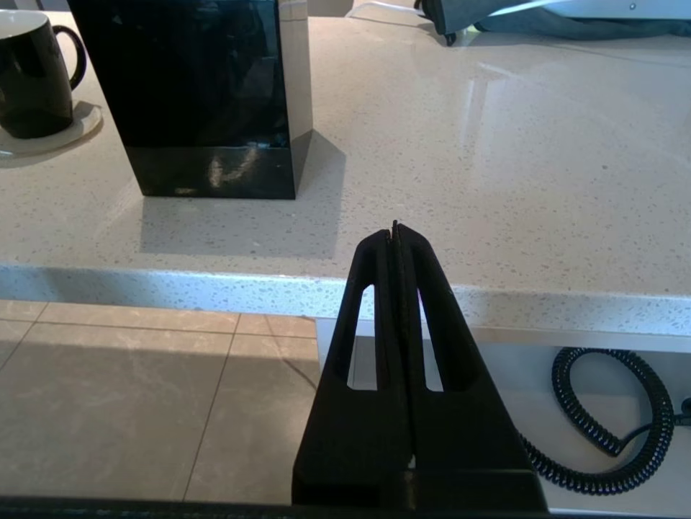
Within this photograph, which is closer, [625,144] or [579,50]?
[625,144]

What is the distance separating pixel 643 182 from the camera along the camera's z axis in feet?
1.294

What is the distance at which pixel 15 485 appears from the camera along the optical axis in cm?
107.2

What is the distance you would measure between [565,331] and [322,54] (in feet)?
1.536

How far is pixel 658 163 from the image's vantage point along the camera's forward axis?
1.361 feet

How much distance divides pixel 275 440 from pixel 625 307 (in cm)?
98.9

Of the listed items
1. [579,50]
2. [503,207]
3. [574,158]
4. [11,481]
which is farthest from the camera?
[11,481]

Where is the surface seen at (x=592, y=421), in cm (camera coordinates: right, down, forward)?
(34.7, 22.8, 64.0)

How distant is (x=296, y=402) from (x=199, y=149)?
3.147 feet

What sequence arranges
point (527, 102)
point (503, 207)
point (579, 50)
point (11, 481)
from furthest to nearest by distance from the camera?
1. point (11, 481)
2. point (579, 50)
3. point (527, 102)
4. point (503, 207)

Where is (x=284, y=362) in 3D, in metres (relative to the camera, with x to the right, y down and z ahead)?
(-0.169, 0.285, 1.276)

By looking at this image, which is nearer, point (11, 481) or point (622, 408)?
point (622, 408)

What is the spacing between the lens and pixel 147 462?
110.4 centimetres

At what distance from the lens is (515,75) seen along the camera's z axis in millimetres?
559

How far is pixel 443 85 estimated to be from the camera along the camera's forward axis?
539mm

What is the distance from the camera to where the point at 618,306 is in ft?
1.007

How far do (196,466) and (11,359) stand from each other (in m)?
0.652

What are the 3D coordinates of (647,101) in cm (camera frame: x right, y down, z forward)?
(33.5, -17.5, 50.4)

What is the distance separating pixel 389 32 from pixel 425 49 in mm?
74

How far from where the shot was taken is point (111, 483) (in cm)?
107.4

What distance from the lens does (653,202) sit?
0.373 meters

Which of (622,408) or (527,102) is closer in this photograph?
(527,102)

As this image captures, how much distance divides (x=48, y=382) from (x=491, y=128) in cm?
131.3
